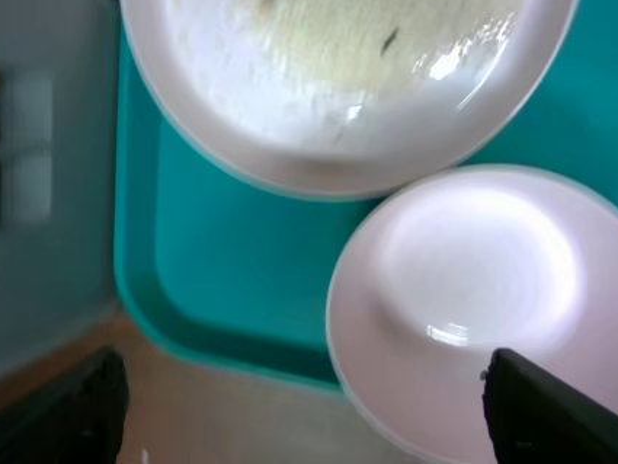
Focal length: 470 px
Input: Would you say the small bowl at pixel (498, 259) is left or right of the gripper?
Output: right
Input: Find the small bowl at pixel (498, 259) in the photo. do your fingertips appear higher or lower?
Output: lower
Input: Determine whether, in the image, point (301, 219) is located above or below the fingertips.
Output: above
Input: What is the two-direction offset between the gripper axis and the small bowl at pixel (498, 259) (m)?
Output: right 0.082 m and down 0.036 m
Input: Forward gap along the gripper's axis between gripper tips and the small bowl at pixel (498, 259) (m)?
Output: 0.101 m
